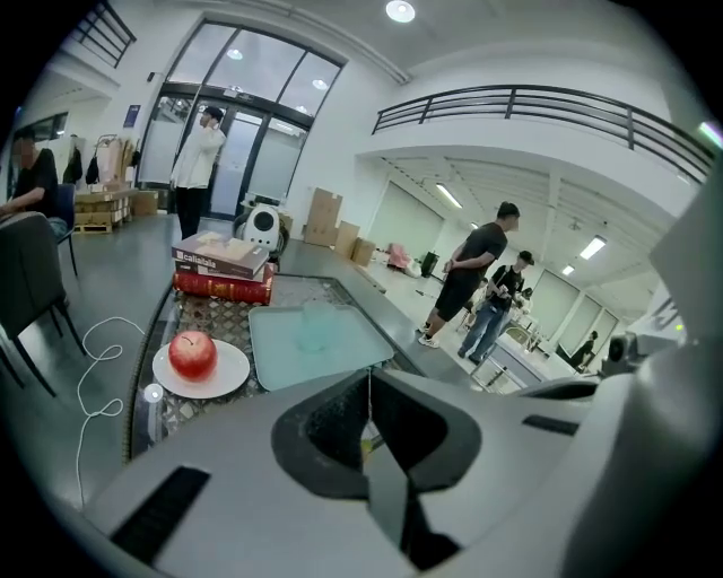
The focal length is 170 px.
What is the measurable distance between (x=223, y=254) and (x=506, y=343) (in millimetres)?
2101

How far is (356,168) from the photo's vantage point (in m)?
3.641

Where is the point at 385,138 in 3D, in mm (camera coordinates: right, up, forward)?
(449, 3016, 2747)

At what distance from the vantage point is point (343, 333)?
46.2 cm

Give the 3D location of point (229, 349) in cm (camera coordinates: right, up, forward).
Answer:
(-25.4, -11.6, 26.6)

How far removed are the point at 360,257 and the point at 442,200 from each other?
11.056 feet

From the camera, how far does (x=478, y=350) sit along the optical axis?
2368 mm

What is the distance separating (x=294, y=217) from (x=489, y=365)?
14.106 ft

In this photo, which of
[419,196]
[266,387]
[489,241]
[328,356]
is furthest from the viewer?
[419,196]

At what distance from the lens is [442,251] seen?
20.235 ft

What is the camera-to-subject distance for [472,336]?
2366mm

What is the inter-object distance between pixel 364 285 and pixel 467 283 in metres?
1.679

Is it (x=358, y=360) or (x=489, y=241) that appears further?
(x=489, y=241)

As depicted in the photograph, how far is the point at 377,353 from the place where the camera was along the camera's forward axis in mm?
428

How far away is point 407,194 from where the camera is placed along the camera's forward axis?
463.6 cm

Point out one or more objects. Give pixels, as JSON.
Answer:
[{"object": "cup", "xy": [313, 324]}]

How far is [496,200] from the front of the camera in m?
2.949

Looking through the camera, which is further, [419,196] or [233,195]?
[419,196]
